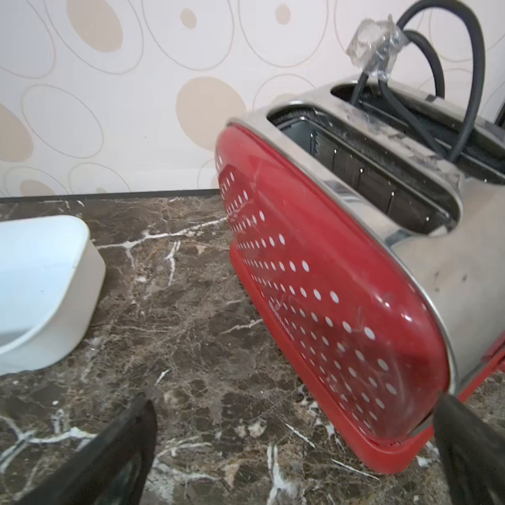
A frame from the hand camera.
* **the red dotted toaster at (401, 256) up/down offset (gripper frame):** Up 3 cm
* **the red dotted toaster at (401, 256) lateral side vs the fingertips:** Right
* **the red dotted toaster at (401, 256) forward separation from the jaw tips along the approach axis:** 5 cm
